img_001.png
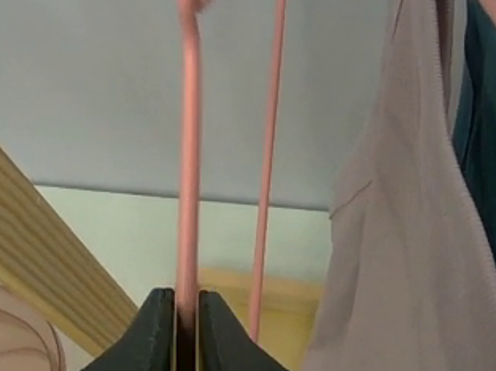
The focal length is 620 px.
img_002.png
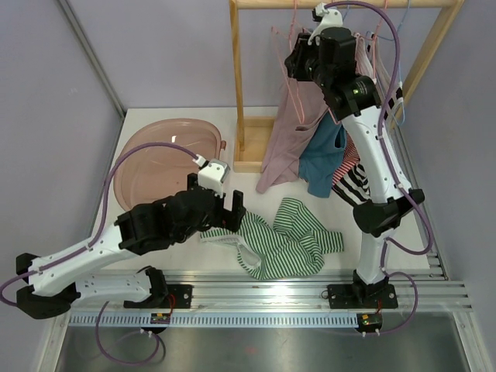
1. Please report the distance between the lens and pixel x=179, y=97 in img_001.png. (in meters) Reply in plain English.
That's 0.56 m.
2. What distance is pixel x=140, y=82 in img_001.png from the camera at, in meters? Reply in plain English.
Roughly 0.55 m.
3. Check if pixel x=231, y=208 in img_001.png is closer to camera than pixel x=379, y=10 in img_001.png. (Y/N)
N.
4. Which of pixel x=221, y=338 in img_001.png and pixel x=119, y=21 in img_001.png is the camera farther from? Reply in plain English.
The farther one is pixel x=119, y=21 in img_001.png.
